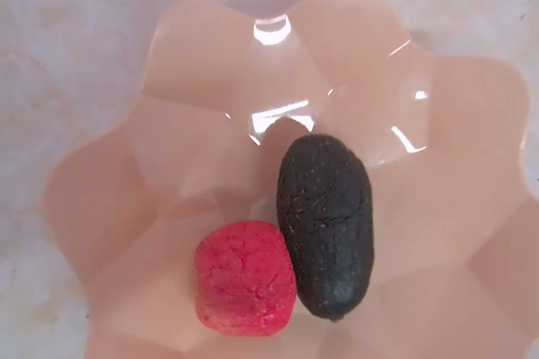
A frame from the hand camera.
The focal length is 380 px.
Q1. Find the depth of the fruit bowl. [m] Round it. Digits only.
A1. 0.20

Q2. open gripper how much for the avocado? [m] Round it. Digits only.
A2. 0.05

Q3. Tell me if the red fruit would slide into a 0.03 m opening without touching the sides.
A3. no

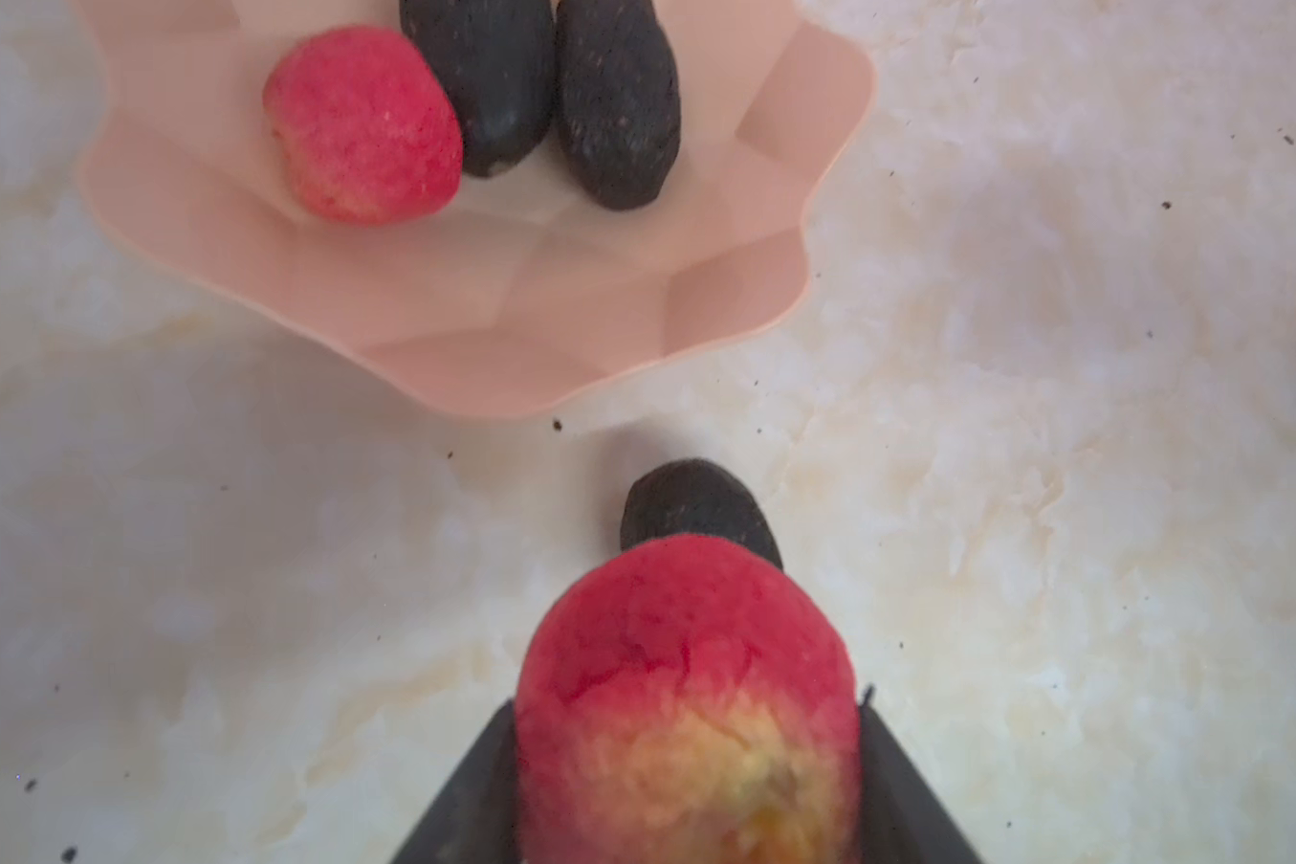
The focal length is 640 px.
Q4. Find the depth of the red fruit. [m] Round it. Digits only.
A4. 0.18

